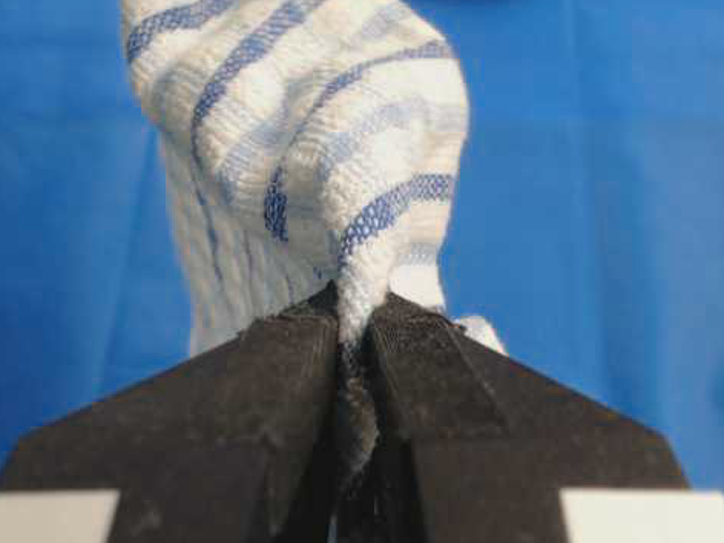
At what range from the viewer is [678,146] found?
599 millimetres

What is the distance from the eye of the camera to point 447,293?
0.55 meters

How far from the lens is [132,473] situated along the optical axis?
87 millimetres

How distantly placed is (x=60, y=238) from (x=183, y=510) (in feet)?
1.73

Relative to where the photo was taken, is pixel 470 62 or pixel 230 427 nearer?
pixel 230 427

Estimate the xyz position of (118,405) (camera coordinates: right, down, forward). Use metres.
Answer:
(-0.025, 0.014, 0.101)

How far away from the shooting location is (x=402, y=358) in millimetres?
120

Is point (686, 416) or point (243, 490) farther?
point (686, 416)

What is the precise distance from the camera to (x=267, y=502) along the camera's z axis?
0.293 ft

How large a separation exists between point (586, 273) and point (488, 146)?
0.10 metres

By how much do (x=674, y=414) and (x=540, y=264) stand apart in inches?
4.37

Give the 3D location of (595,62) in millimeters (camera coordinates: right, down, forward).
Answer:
(150, -135, 629)

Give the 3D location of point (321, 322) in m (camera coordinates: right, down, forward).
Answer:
(-0.006, 0.007, 0.134)

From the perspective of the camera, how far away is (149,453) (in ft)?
0.30

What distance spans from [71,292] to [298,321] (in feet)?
1.49

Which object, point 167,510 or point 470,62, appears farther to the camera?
point 470,62

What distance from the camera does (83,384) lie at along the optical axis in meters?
0.53

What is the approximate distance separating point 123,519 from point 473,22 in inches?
23.72

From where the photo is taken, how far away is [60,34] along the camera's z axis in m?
0.65

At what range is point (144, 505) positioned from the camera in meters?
0.08

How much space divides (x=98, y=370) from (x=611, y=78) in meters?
0.36
